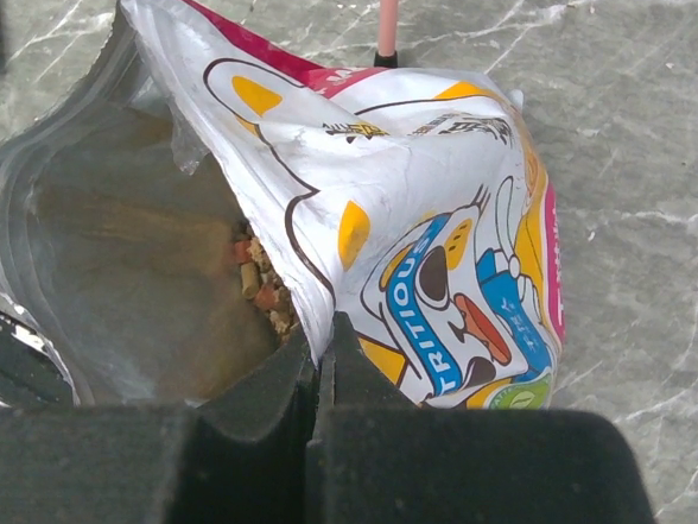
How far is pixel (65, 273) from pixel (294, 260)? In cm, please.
Around 12.2 cm, point to point.
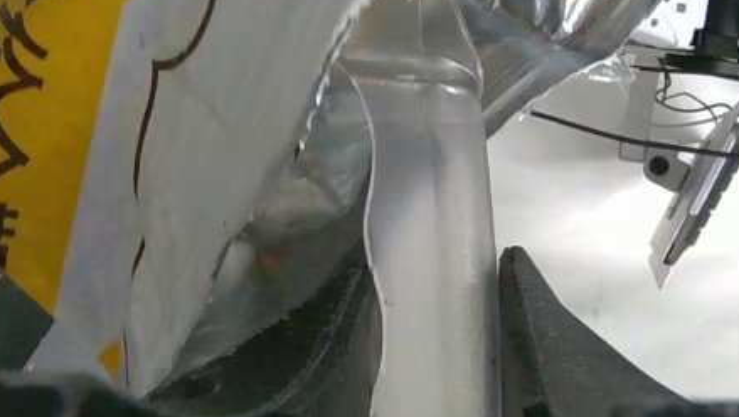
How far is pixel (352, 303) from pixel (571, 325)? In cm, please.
Around 3.2 cm, point to point.
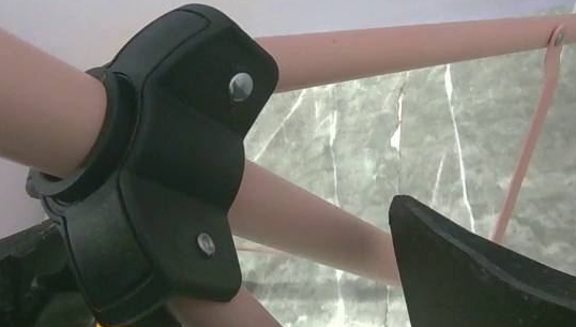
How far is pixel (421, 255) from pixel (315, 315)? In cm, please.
Around 25.0 cm, point to point.
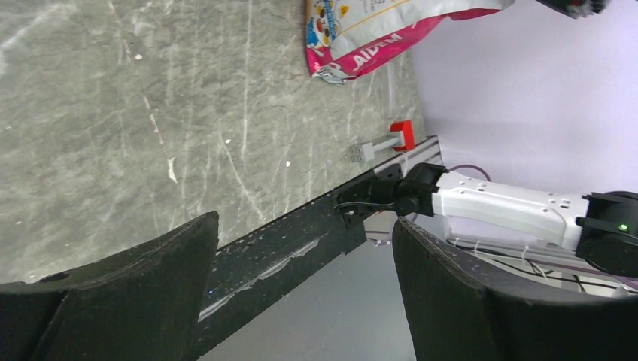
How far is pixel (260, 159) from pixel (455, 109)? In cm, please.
Around 51.7 cm, point to point.
